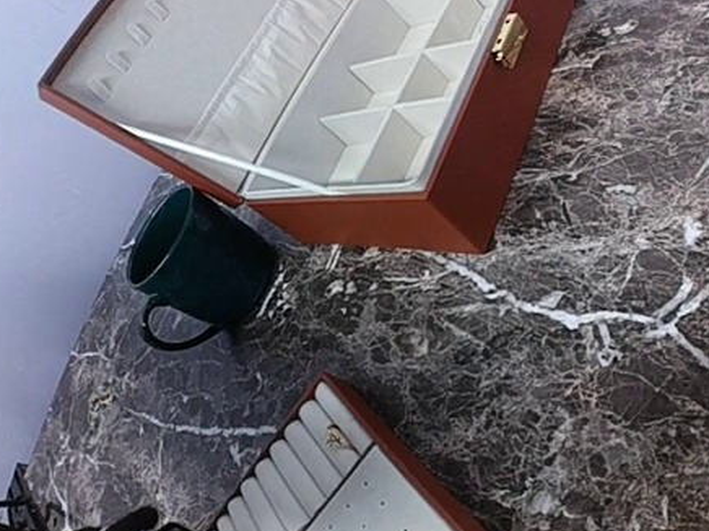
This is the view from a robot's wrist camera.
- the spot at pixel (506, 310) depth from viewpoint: 269 millimeters
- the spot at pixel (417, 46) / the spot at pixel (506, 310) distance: 283 millimeters
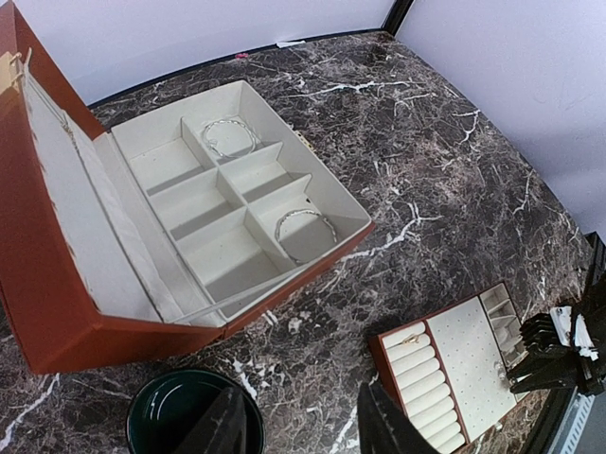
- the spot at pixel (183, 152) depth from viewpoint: 350 millimeters
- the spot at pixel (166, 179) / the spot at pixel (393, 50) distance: 570 millimeters
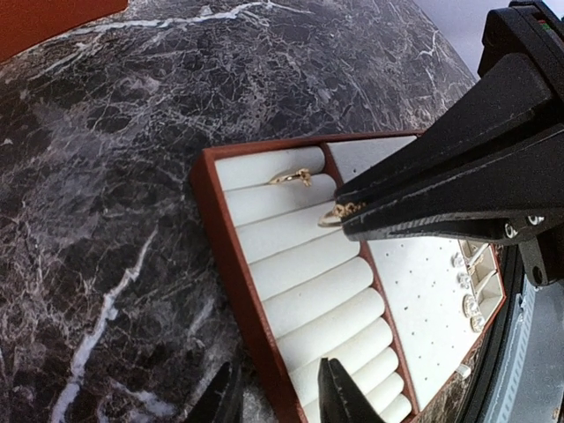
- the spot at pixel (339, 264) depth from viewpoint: 123 millimeters
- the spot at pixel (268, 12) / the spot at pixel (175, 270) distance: 189 millimeters
